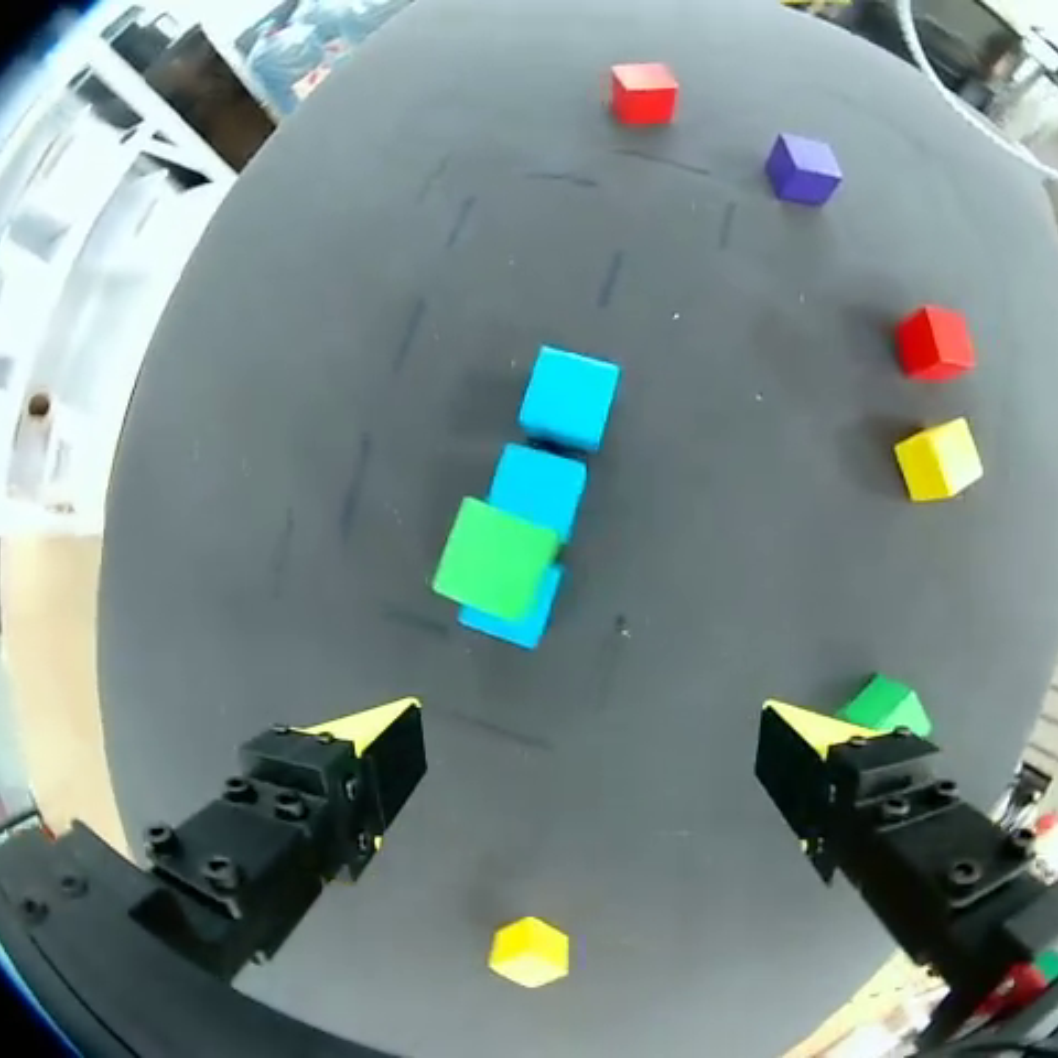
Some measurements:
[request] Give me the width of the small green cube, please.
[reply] 30mm
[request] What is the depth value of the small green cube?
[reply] 134mm
